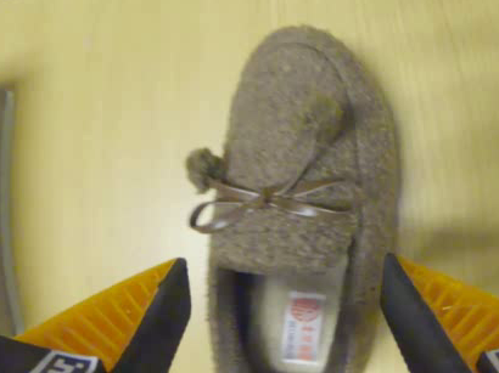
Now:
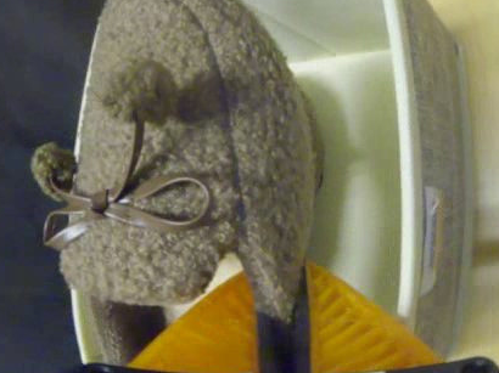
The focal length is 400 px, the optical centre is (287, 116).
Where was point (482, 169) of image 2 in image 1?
[10, 190]
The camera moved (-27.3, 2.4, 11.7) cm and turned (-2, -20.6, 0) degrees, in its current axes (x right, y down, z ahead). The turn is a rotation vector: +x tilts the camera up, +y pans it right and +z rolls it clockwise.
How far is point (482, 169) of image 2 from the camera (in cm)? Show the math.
Match in image 1: (10, 190)
Lens distortion: too large to triangulate
Depth ≈ 25.9 cm
